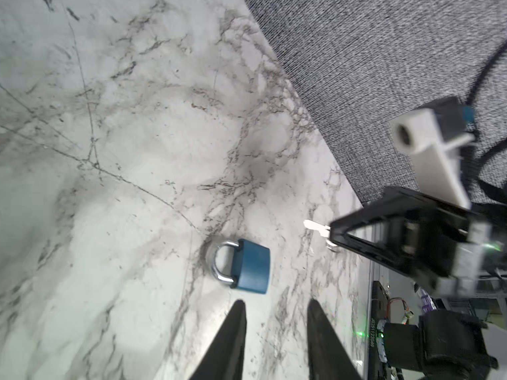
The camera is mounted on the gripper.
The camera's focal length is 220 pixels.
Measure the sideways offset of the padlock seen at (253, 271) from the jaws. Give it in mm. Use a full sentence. The off-center distance of the padlock seen at (253, 271) from the gripper centerline is 20 millimeters left.
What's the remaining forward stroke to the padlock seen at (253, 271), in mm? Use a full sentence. Looking down the gripper's axis, the fingertips are behind the padlock seen at (253, 271) by 100 millimeters.
